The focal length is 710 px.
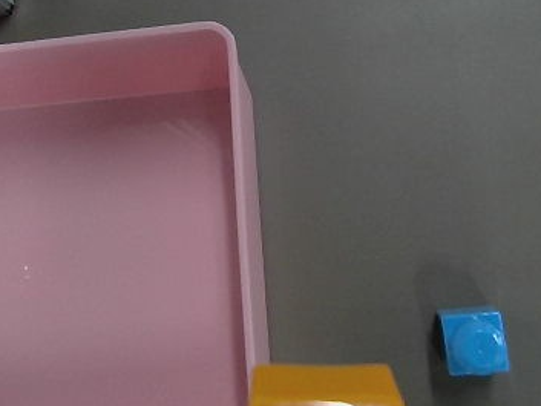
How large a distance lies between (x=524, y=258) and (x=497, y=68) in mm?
116

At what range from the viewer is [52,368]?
0.459m

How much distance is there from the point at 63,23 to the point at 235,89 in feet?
0.610

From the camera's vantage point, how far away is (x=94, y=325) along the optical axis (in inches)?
17.98

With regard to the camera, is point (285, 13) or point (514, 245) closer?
point (514, 245)

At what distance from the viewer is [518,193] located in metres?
0.428

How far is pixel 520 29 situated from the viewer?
1.420 ft

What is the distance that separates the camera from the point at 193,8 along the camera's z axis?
0.463 m

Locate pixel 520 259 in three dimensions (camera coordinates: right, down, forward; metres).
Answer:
(0.148, 0.033, 0.426)

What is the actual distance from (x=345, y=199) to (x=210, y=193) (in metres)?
0.085

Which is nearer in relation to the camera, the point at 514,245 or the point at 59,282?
the point at 514,245

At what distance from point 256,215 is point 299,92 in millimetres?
86

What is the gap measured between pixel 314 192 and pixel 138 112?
0.127m

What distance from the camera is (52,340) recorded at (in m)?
0.460

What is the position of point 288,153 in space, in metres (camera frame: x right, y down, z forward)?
(0.012, -0.031, 0.447)

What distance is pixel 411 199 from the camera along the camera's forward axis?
17.15 inches

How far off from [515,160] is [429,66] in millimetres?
77

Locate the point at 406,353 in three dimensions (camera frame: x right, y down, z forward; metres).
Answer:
(0.081, 0.089, 0.431)

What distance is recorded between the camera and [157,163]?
1.501 ft

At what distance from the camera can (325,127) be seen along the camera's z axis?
17.53 inches
